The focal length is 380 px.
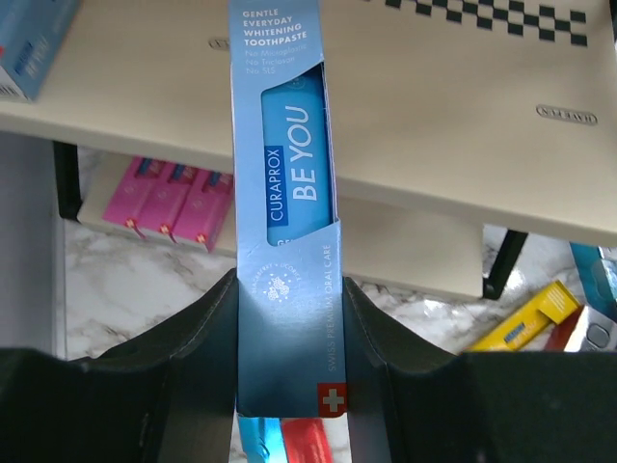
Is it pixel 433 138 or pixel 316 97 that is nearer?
pixel 316 97

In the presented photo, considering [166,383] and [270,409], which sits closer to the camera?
[166,383]

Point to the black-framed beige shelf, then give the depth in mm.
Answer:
(463, 125), 253 mm

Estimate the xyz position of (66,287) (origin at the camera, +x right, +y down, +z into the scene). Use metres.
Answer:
(-0.280, 0.059, 0.427)

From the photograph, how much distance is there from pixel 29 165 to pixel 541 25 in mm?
551

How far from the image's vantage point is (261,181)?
0.136 meters

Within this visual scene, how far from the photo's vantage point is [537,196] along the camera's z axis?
237 millimetres

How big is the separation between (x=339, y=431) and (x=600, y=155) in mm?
344

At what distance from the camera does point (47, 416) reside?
0.040 m

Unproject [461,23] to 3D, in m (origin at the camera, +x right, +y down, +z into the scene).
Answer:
(0.116, -0.164, 0.289)

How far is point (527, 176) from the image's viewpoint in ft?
0.794

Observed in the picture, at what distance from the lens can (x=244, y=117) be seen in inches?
5.57

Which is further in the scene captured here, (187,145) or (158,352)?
(187,145)

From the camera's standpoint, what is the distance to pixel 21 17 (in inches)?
8.59

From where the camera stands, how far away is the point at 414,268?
16.96 inches

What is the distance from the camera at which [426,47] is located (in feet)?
0.910

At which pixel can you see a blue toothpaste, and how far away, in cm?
(285,184), 13.7 cm

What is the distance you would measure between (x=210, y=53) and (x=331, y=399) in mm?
237

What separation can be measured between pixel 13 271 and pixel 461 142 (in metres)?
0.448
